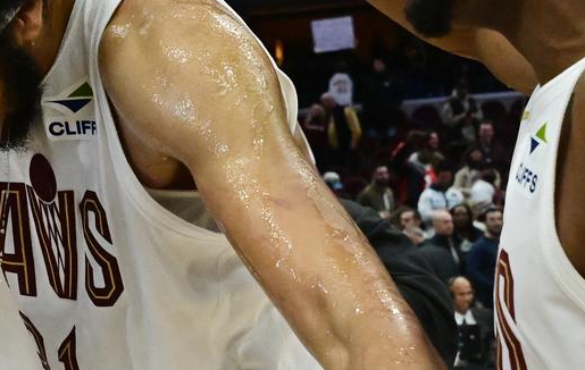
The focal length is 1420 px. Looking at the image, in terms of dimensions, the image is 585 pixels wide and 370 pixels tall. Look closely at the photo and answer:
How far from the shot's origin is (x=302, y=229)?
177 centimetres

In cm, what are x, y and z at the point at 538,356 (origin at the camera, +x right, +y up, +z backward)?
(30, -21, -172)

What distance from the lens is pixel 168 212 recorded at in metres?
2.23

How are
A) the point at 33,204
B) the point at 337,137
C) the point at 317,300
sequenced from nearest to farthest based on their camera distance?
the point at 317,300 < the point at 33,204 < the point at 337,137

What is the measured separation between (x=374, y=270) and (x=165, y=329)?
66 cm

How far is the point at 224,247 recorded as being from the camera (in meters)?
2.29

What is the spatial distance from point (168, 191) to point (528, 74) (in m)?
0.68

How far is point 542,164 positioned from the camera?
1.65m

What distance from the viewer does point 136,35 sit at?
2.19 metres

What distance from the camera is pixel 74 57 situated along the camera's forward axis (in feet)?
7.66

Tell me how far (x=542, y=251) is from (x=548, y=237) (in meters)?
0.02

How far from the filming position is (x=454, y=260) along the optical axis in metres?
11.9

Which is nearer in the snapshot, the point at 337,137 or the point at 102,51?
the point at 102,51

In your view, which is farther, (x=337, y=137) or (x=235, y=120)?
(x=337, y=137)

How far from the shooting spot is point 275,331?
2.39 meters

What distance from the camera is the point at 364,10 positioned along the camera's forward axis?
827 inches

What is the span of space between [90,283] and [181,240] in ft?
0.72

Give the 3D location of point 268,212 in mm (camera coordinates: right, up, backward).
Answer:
(-30, -35, -1799)

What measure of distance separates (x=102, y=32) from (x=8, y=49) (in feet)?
0.51

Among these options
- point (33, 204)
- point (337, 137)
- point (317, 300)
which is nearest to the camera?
point (317, 300)

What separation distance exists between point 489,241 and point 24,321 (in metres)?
9.30

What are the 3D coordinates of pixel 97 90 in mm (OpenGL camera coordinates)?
(-317, 154, -2288)

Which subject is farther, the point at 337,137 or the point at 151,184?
the point at 337,137
